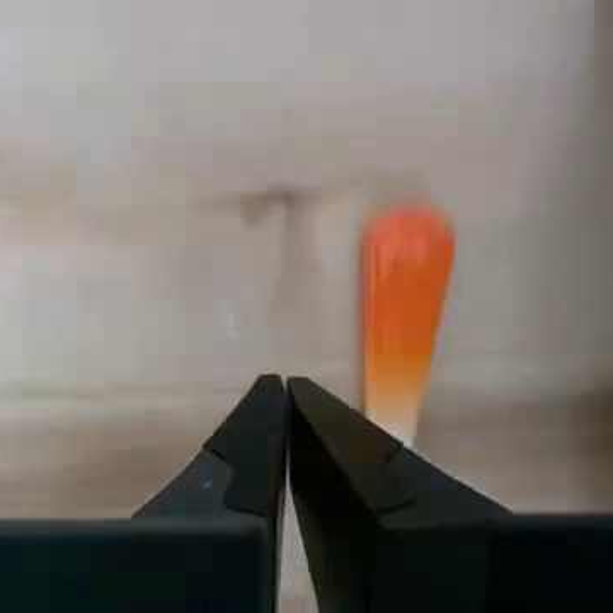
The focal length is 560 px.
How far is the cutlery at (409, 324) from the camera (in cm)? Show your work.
Physical span ≈ 2.0 cm
Opposite edges: (361, 323), (437, 325)
Span in the image = √((437 - 361)² + (325 - 323)²) = 76 px
Distance = focal length · physical span / span in the image = 560 · 2.0 / 76 = 14.7 cm
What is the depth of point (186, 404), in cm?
14.4
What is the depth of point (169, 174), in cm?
13.8
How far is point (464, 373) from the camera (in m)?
0.145
